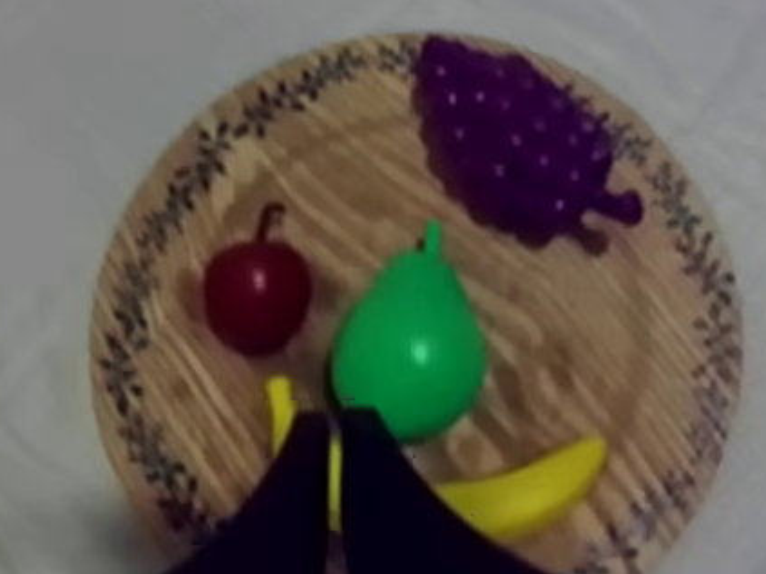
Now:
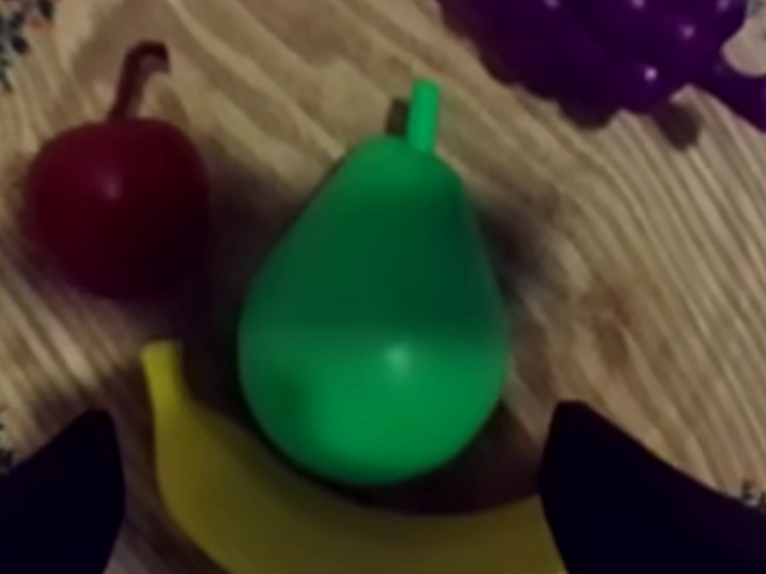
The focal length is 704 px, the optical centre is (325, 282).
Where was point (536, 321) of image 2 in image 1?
[510, 364]
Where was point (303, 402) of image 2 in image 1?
[370, 376]
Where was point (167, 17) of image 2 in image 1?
[280, 192]
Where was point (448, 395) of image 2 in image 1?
[449, 369]
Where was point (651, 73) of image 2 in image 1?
[559, 203]
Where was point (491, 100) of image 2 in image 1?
[475, 237]
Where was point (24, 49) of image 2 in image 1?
[191, 207]
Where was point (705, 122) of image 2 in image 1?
[611, 238]
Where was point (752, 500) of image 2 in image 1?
[678, 477]
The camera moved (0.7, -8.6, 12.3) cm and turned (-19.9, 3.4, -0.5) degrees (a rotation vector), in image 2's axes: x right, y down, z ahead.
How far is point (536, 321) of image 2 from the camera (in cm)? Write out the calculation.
In image 1: (510, 364)
Lens distortion: too large to triangulate
Depth by eye ~ 20.5 cm
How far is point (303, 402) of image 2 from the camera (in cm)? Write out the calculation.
In image 1: (370, 376)
Lens distortion: small
Corrected for the turn = (370, 376) rotated by (19.9, -3.4, 0.5) degrees = (328, 129)
Shift in y = 129 - 402 = -273 px
Pixels from centre = 129 - 282 = -153 px
Depth = (focal length * move down - pixels from centre * move ahead) / shift = (704 * (-8.6) - (-153) * 12.3) / (-273) = (-6054.4 - (-1881.9)) / (-273) = -4172.5 / (-273) = 15.3 cm
